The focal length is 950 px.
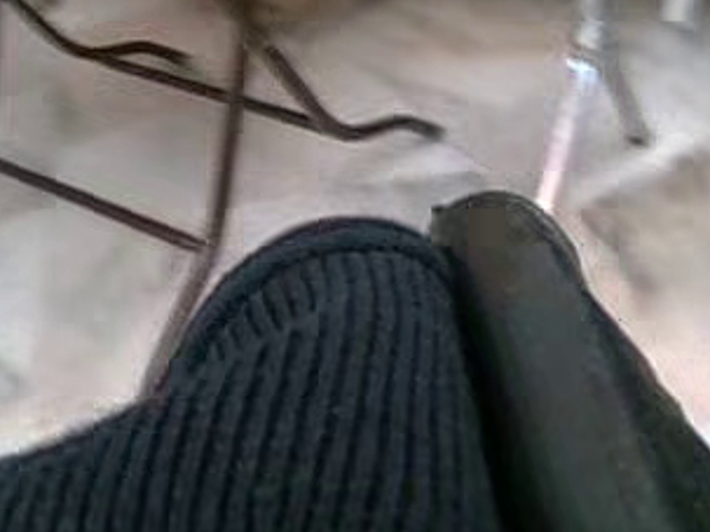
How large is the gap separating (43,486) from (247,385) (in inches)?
0.61

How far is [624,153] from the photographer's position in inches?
47.51

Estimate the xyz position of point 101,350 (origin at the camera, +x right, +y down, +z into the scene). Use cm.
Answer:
(-29.4, 9.7, 107.7)

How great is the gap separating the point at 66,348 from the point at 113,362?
0.066 metres

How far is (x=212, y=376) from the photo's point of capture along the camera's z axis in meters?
0.066

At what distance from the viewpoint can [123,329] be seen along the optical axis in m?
1.095

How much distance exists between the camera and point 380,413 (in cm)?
6.4

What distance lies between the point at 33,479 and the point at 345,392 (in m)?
0.022

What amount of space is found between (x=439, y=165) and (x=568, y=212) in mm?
181

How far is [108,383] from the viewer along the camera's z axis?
104.4 cm

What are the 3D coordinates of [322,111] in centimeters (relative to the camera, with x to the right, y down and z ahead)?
(-3.7, -16.9, 101.1)

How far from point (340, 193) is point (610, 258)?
347 millimetres

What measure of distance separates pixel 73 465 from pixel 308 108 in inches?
37.41

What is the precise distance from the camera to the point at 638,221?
1125 millimetres

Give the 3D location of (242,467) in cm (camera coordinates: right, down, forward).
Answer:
(-0.7, 1.3, 6.2)

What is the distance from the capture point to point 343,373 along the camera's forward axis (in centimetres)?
6.5

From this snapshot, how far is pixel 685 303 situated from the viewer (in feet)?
3.408

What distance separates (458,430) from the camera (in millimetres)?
67
